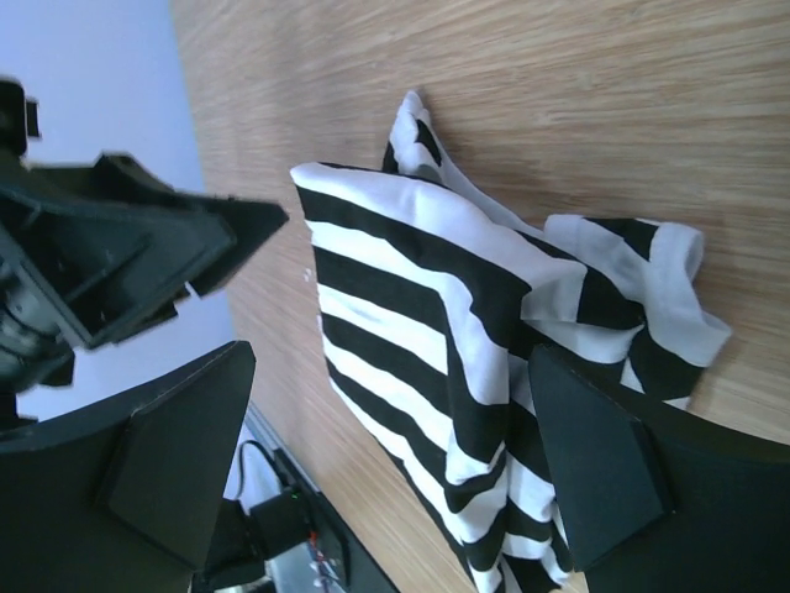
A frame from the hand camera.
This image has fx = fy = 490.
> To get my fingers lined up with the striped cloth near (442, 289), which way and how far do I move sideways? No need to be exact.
0.02 m to the right
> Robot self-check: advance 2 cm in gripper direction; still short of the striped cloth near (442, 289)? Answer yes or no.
yes
